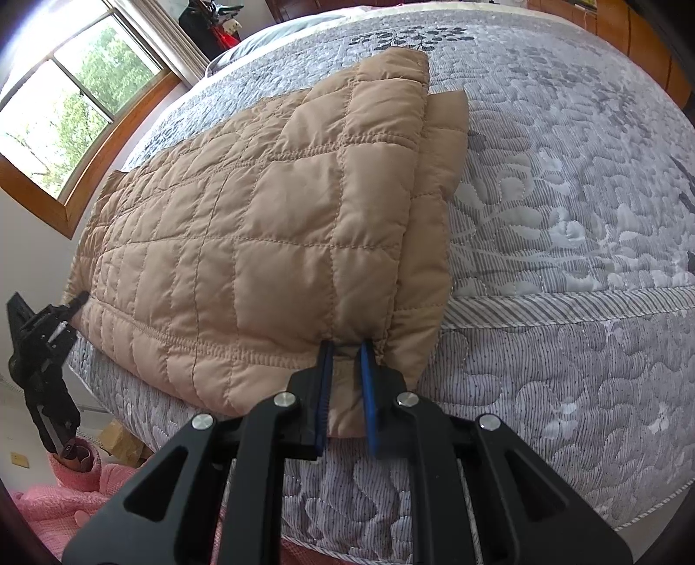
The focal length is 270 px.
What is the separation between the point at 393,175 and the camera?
111 mm

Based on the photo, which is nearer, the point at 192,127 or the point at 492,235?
the point at 492,235

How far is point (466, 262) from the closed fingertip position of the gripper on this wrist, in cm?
7.8

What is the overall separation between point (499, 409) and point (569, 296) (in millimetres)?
70

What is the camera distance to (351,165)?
0.118m

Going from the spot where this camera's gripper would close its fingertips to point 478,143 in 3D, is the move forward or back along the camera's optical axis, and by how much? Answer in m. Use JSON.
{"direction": "forward", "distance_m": 0.024}

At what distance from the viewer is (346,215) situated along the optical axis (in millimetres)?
112

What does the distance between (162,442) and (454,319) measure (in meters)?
0.237

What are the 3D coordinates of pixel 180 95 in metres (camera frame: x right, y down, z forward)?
(-1.272, -1.445, 1.332)

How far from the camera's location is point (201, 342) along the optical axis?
5.10 inches

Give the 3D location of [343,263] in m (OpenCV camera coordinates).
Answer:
(-0.002, -0.009, 0.111)

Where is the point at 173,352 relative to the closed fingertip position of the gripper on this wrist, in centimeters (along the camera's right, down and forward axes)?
(-11.0, 0.5, 0.6)

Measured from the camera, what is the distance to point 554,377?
3.69 inches

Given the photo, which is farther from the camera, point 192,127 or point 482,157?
point 192,127

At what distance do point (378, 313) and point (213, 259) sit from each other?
90 millimetres

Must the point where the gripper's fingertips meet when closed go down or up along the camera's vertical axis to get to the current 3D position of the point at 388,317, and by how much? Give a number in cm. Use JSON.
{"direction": "up", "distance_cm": 2.3}

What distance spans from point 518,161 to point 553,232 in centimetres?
5.7

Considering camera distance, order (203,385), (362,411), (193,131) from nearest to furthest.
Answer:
(362,411)
(203,385)
(193,131)

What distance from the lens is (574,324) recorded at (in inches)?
3.92

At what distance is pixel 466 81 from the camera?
0.597 ft

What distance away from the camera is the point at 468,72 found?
0.187 meters

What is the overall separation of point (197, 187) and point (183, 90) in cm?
219.2

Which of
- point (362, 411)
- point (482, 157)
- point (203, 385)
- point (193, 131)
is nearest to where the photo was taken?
point (362, 411)

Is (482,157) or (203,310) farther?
(482,157)

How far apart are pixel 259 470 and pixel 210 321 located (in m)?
0.098

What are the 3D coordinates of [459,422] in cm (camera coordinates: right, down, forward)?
(3.5, 4.3, 7.0)

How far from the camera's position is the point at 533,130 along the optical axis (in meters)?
0.141
